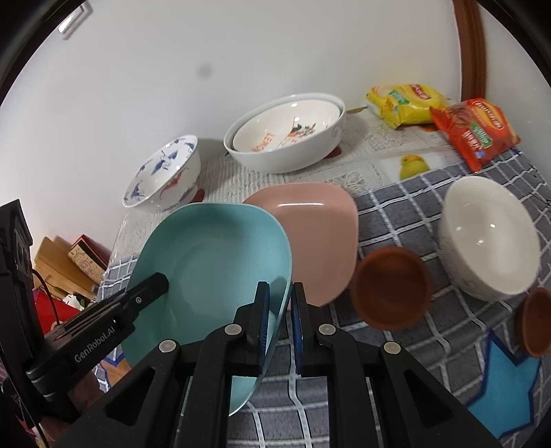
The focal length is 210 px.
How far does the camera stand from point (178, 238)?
0.177 m

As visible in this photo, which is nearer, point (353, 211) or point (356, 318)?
point (356, 318)

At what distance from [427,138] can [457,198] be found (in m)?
0.192

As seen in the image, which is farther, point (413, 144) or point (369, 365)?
point (413, 144)

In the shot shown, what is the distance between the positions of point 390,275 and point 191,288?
0.561ft

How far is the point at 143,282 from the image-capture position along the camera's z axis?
14.4 cm

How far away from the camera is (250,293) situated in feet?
0.466

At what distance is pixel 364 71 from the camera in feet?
1.035

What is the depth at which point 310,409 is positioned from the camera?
134 millimetres

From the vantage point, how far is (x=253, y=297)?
14.0 centimetres

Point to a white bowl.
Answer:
[489, 238]

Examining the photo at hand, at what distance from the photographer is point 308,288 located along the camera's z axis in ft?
0.649

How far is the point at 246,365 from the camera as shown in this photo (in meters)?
0.064

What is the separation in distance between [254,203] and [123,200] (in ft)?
0.851

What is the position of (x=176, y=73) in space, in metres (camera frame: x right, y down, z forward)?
(-0.195, -0.302, 0.277)

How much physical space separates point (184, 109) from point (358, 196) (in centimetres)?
36.3

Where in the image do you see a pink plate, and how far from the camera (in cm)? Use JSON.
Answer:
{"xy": [317, 234], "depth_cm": 22.8}

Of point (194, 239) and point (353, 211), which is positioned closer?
point (194, 239)

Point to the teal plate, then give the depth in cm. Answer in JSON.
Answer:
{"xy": [214, 262], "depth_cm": 16.2}

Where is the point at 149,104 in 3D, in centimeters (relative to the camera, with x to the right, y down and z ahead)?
(-26.1, -26.3, 30.7)
